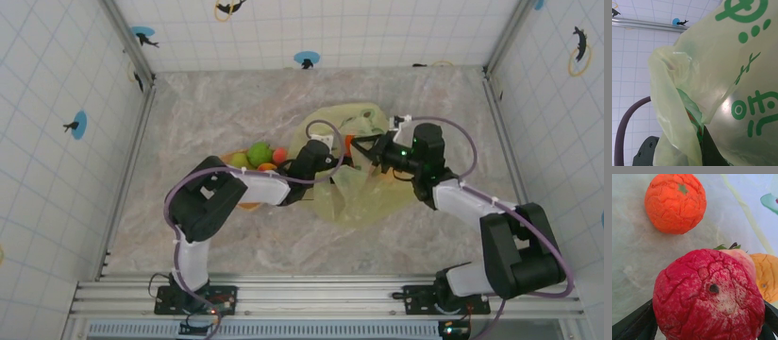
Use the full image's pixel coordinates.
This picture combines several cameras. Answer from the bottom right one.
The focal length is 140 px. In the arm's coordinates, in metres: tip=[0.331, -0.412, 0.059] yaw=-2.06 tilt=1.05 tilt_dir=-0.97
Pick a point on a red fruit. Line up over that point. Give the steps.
Red fruit: pixel (708, 291)
Going straight down, the gripper lands at: (706, 304)
Gap right in the picture ≈ -0.016 m
Gap up in the picture ≈ 0.005 m
Picture right, in the arm's axes = (cos(yaw), sin(yaw)) = (cos(-2.06), sin(-2.06)) = (-0.470, -0.883)
Picture up, in the arm's axes = (-sin(yaw), cos(yaw)) = (0.883, -0.470)
Move = gap right * picture right + gap up * picture up = -0.016 * (-0.470, -0.883) + 0.005 * (0.883, -0.470) = (0.012, 0.012) m
Goal = tip + move = (0.331, -0.412) + (0.012, 0.012) = (0.343, -0.400) m
Length of the move = sqrt(0.012^2 + 0.012^2) = 0.017 m
Lined up already (within 0.02 m)? 0.017 < 0.02, so yes
